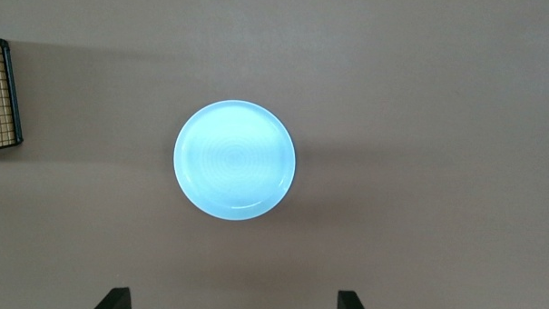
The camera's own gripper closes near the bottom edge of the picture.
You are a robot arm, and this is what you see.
### How much should the end effector move right or left, up or down, and forward or back to get to the pale blue plate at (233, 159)?
28 mm left, 33 mm up and 394 mm forward to get there.

